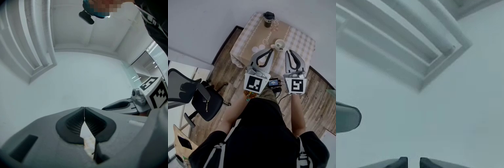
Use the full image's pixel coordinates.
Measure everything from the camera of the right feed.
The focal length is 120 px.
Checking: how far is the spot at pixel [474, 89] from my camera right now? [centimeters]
77.6 centimeters.
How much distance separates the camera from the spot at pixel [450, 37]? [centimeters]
128.5 centimeters, roughly.
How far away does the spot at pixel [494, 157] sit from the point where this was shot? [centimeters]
The depth is 47.7 centimeters.
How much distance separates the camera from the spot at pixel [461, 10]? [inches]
Approximately 64.3 inches.
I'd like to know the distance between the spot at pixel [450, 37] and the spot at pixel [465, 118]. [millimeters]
Estimated: 912 millimeters.
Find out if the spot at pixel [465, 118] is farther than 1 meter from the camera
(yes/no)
No.
